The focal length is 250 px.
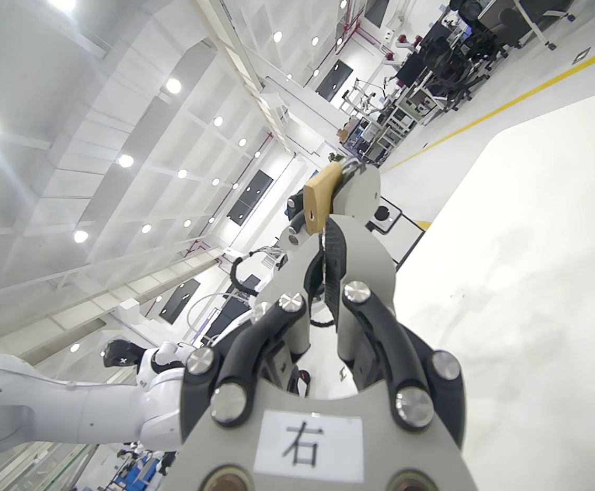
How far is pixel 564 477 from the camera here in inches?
5.40

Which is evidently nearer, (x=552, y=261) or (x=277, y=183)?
(x=552, y=261)

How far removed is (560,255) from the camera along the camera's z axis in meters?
0.228

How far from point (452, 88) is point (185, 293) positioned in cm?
714.4

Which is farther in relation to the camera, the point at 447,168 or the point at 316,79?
the point at 316,79

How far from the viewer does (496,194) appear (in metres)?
0.377

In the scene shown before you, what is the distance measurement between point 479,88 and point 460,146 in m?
1.522

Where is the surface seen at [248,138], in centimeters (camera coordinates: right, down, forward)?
(-115.0, -264.8, 611.6)

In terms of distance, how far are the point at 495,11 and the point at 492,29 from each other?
24.2 centimetres

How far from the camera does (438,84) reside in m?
3.886

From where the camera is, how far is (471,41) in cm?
340.5

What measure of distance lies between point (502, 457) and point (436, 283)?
25.2 cm

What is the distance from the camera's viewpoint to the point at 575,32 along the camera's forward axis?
5.402ft

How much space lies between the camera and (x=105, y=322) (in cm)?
487.8

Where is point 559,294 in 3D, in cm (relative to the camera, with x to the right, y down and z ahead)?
(24.6, 4.6, 21.0)

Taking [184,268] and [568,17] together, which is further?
[184,268]

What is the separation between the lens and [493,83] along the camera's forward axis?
2884mm
